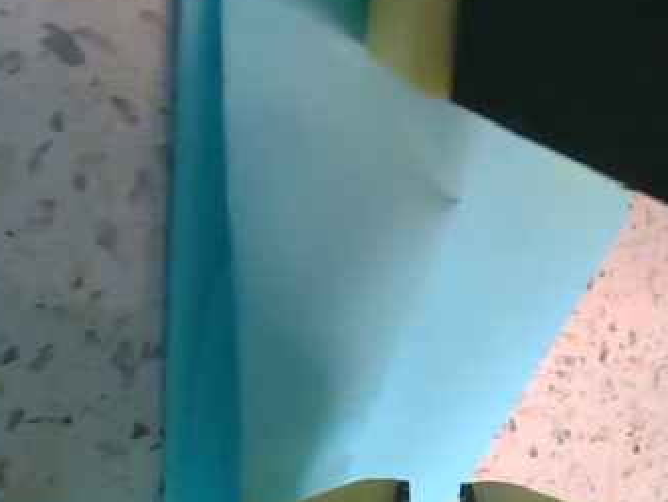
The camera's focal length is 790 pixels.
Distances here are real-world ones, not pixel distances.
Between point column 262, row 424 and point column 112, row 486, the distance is 2.1 cm.
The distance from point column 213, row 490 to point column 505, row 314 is 5.7 cm.
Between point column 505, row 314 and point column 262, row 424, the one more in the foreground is point column 262, row 424.
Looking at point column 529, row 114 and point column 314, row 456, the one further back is point column 314, row 456.
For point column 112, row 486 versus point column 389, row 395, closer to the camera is point column 112, row 486.
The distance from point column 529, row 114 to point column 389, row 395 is 6.7 cm.
